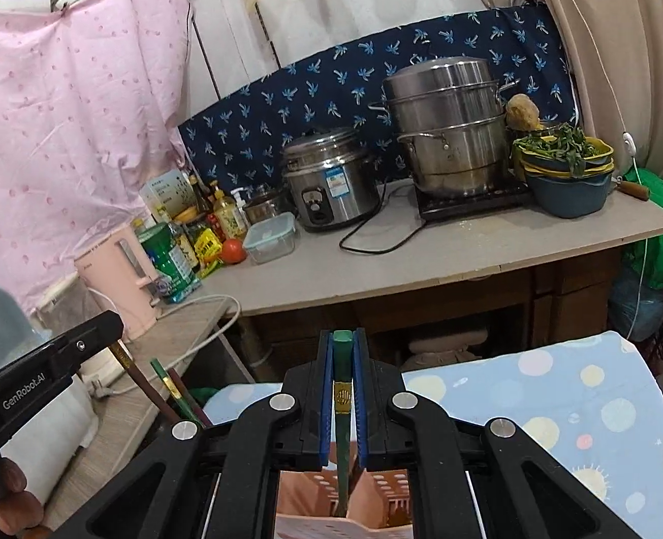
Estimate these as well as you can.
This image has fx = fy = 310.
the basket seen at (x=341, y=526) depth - 6.3 in.
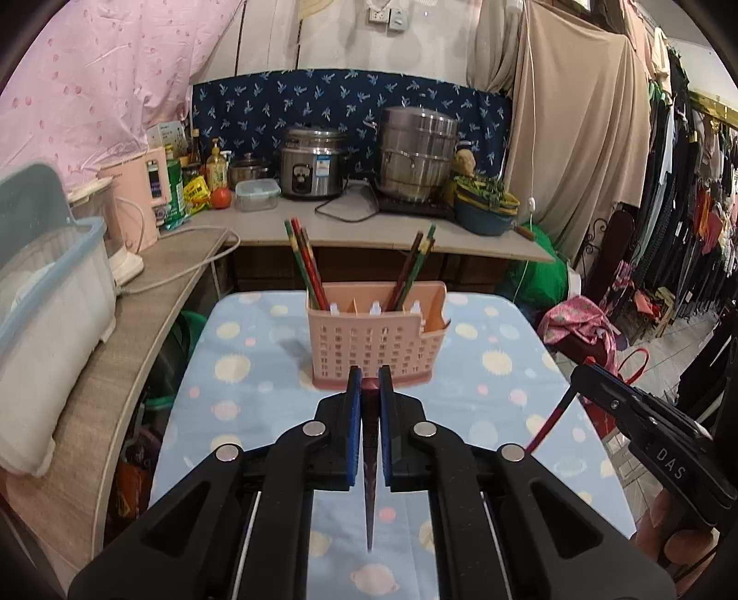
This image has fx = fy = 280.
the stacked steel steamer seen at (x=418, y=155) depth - 32.3 in.
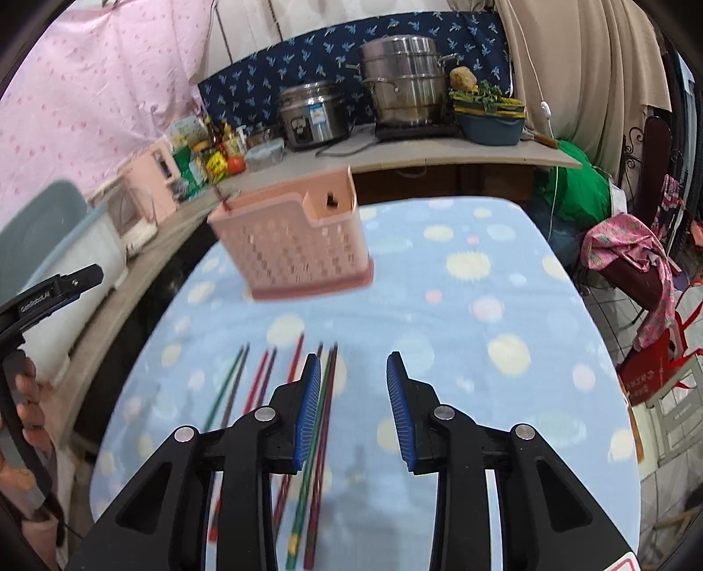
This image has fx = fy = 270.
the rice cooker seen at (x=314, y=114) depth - 31.8 in.
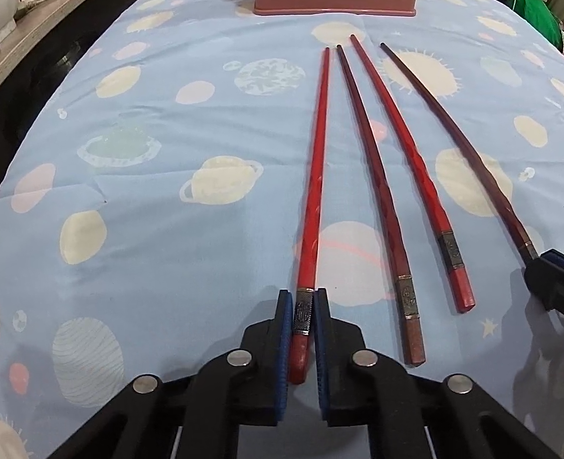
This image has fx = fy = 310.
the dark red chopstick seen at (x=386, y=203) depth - 5.9 in.
